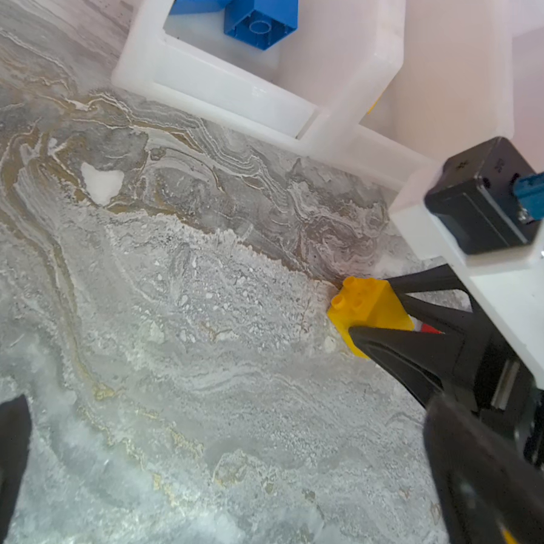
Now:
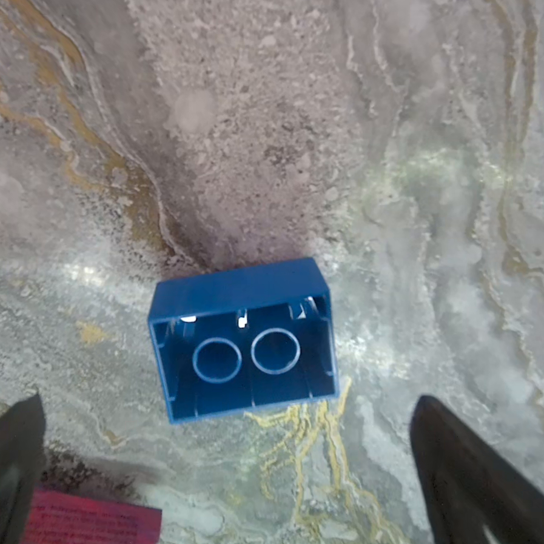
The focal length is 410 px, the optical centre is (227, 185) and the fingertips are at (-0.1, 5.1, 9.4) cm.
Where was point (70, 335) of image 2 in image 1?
out of view
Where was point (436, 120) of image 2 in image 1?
[10, 318]
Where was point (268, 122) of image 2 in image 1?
out of view
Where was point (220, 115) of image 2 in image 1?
out of view
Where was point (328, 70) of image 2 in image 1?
out of view
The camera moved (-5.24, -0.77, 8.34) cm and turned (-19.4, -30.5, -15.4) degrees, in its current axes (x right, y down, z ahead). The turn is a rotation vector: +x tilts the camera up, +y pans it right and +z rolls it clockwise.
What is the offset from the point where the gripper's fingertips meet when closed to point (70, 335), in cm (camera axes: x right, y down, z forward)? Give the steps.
Same point in image 1: out of view, so can't triangulate
Estimated depth ≈ 13.3 cm
Right of the camera ≈ -5.1 cm
Down from the camera ≈ 4.5 cm
Offset = (right, down, depth) − fingertips = (-5.1, 4.5, 13.3) − (-0.1, 5.1, 9.4) = (-5.0, -0.6, 3.9) cm
Is that point where the fingertips would close? no
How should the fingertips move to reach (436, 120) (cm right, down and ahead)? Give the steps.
Same point in image 1: (10, 318)
Lens distortion: small
With the camera's turn undone = (10, 318) rotated by (19.4, 30.5, 15.4) degrees = (242, 141)
Shift in x = 242 − 436 = -194 px
Pixels from centre = 242 − 227 = 15 px
Depth = (focal length × move right − pixels from centre × move ahead) / shift = (410 × (-5.24) − 15 × 8.34) / (-194) = (-2148.4 − 125.1) / (-194) = -2273.5 / (-194) = 11.7 cm
Right of the camera = (x − centre x) × depth / focal length = (436 − 227) × 11.7 / 410 = 6.0 cm
Down from the camera = (y − centre y) × depth / focal length = (120 − 185) × 11.7 / 410 = -1.9 cm
Offset = (right, down, depth) − fingertips = (6.0, -1.9, 11.7) − (-0.1, 5.1, 9.4) = (6.1, -7.0, 2.3) cm
Is that point where the fingertips would close? no
